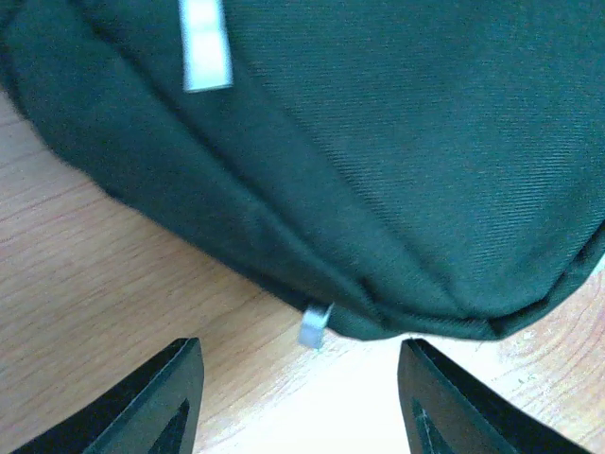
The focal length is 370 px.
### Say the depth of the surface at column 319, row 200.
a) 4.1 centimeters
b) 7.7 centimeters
b)

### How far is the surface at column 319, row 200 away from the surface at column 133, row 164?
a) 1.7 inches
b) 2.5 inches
a)

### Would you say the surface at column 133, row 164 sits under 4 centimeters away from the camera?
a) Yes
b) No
b)

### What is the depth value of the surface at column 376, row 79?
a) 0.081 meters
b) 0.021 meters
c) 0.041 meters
a)

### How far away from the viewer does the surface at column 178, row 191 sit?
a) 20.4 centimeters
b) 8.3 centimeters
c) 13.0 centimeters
b)

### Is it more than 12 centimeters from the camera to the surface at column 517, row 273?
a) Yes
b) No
b)

